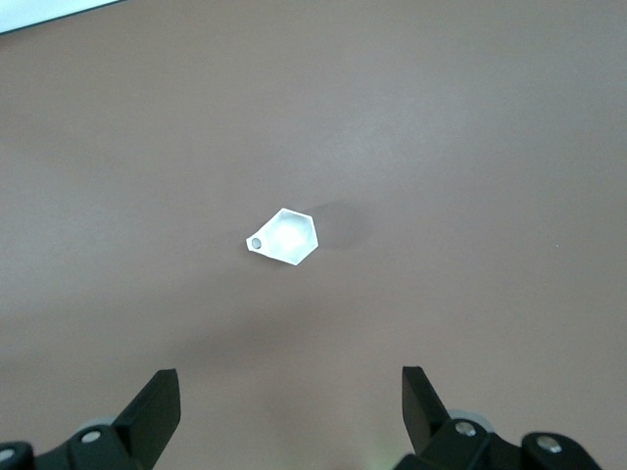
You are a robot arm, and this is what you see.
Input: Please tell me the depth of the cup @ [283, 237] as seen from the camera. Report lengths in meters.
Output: It's roughly 0.63 m from the lens.
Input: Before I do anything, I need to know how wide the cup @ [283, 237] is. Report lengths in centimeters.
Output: My estimate is 10 cm.
